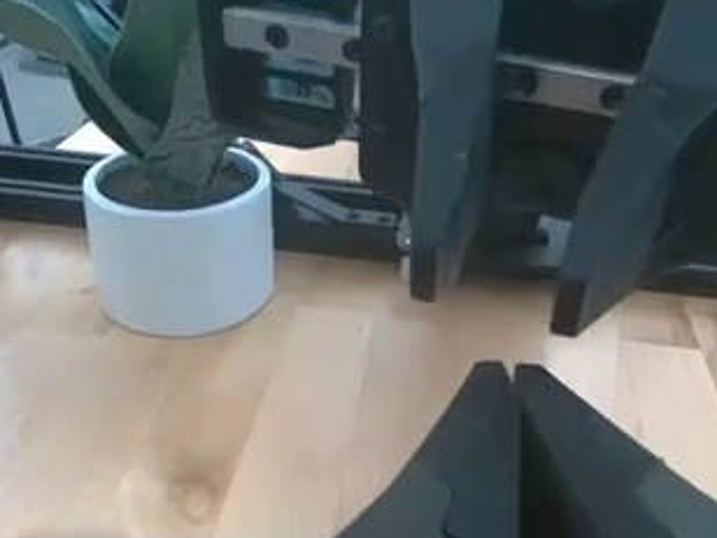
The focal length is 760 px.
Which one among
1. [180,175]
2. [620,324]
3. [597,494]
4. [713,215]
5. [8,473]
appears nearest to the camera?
[597,494]

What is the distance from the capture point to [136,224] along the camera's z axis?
0.385 meters

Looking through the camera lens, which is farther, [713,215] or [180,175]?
[180,175]

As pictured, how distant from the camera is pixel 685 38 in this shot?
0.133m

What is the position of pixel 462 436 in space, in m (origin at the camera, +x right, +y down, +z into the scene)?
(0.011, 0.018, 0.080)

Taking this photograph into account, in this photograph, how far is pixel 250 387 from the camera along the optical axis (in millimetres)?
384

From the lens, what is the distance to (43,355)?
0.401 m

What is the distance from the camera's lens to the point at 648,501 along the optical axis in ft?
0.212

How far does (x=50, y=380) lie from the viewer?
383 millimetres

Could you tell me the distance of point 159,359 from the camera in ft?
1.311

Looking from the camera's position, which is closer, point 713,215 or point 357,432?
point 713,215

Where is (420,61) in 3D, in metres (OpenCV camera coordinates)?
(0.012, -0.039, 0.142)

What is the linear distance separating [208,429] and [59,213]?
23.0 cm

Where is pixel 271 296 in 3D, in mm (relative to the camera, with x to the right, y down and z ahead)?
(-51, 17, 453)

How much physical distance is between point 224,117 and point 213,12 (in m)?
0.027

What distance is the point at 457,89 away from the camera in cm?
13.7

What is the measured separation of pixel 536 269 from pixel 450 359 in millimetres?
100

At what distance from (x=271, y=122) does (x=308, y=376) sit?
0.698ft

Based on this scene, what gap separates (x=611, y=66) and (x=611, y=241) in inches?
2.87

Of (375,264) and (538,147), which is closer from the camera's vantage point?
(538,147)

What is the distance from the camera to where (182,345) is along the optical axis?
409 mm

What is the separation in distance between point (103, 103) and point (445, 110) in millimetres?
277

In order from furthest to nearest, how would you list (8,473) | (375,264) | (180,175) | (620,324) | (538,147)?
1. (375,264)
2. (620,324)
3. (180,175)
4. (8,473)
5. (538,147)
